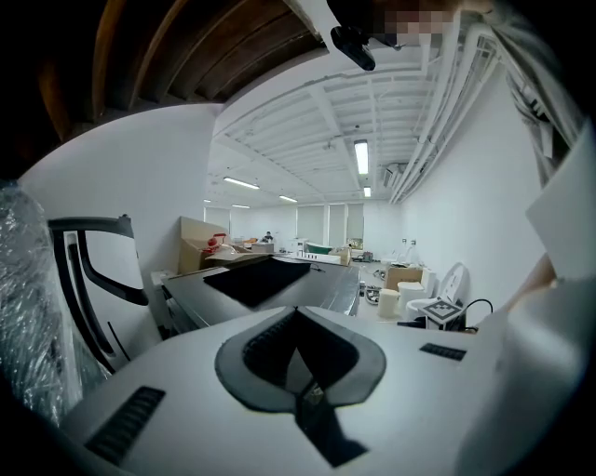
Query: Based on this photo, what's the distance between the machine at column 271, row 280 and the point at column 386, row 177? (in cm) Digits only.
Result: 393
